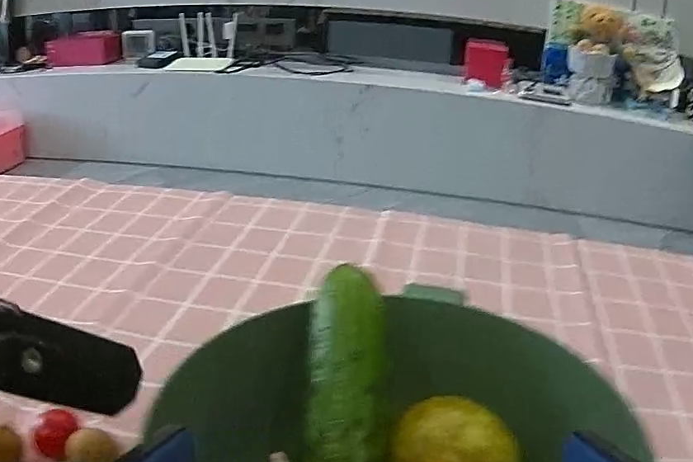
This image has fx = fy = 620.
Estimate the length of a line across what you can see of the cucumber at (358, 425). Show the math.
Actual span ≈ 3.4 cm
Edge pixels: (305, 421), (388, 428)
Apparent span = √((388 − 305)² + (428 − 421)²) = 83 px
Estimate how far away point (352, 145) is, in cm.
170.6
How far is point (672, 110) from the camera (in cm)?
163.6
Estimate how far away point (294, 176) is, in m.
1.782
